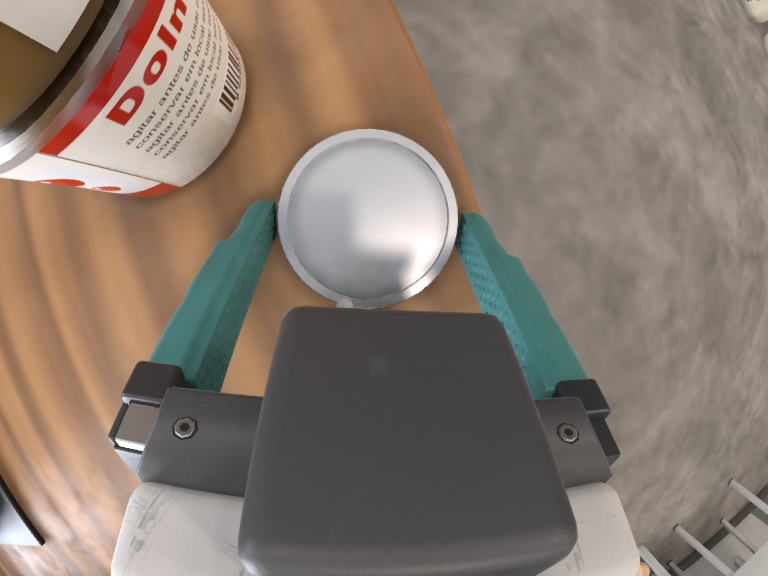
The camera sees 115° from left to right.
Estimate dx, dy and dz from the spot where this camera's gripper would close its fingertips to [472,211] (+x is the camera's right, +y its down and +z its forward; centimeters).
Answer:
(5.2, -1.0, 2.1)

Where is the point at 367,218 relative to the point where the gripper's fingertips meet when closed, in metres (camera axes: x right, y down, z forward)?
(0.000, 0.000, -0.009)

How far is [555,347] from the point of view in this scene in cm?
9.5

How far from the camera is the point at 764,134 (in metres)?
1.157

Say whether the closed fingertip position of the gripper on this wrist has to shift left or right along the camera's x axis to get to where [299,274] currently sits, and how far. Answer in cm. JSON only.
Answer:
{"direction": "left", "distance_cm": 2.8}

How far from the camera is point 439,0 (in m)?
0.987

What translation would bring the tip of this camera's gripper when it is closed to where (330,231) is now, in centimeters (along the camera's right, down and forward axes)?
(-1.5, 0.5, -1.0)

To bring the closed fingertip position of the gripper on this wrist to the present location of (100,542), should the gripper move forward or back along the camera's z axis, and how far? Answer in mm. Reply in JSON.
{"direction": "forward", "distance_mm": 32}

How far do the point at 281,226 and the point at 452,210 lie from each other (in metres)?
0.071

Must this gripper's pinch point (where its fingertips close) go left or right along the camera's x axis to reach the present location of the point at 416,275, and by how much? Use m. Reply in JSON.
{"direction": "right", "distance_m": 0.021}

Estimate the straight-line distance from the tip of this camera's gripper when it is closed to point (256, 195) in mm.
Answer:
59

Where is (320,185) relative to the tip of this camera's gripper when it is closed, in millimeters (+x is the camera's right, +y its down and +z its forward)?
(-19, -14, -13)

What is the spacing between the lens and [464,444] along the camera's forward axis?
0.114 feet

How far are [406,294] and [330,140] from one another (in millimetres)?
72

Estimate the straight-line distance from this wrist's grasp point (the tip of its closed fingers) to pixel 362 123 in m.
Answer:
0.054

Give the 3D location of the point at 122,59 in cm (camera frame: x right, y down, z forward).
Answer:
(-6.8, -5.9, 7.0)

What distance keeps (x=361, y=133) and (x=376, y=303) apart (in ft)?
0.234

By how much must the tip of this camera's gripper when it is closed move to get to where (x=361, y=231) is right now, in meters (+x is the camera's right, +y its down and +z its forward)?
(-0.002, 0.005, -0.008)

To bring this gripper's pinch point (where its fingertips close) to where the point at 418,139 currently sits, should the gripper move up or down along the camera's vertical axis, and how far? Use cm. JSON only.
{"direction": "up", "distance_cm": 4.5}

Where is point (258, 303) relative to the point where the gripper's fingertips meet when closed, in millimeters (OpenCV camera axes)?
(-56, 37, 19)
